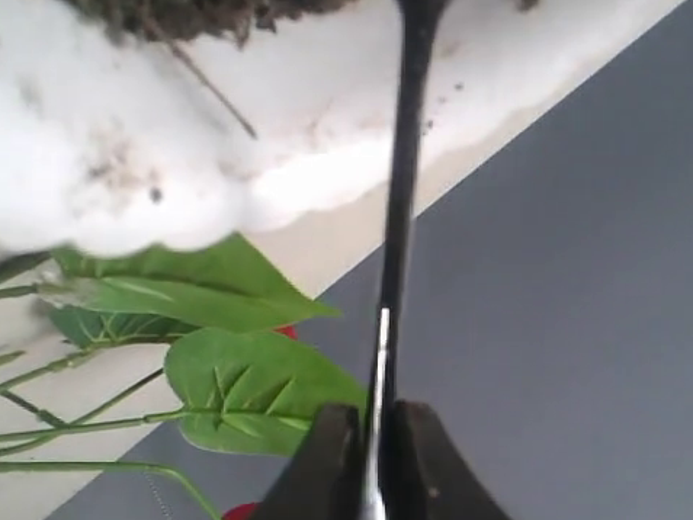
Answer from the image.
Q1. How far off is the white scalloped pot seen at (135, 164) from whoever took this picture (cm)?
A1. About 9.8cm.

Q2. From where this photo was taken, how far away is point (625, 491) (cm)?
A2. Its depth is about 64.4cm.

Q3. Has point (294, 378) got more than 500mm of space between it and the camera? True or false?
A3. false

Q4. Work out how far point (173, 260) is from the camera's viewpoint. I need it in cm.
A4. 22.1cm or so.

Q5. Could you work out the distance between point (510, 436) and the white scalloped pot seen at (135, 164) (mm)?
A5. About 659mm, straight-line.

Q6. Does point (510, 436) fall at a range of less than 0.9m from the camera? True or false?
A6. true

